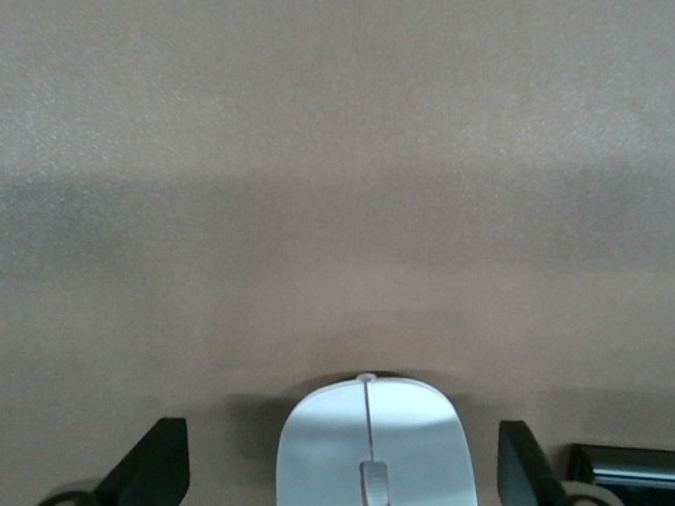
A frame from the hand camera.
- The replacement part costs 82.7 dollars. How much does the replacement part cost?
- 82.7 dollars
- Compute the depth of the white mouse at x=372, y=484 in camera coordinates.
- About 14.4 centimetres
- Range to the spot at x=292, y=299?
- About 15.9 centimetres
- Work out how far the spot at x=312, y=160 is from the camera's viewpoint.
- About 15.2 centimetres
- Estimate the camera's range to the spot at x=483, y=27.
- About 14.4 centimetres
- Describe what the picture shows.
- A white computer mouse sits on a plain greyish-brown surface between two black gripper fingers, with part of a dark, shiny object at the lower right.
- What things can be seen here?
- a white mouse, black gripper fingers, a dark object
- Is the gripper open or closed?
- The gripper is open.
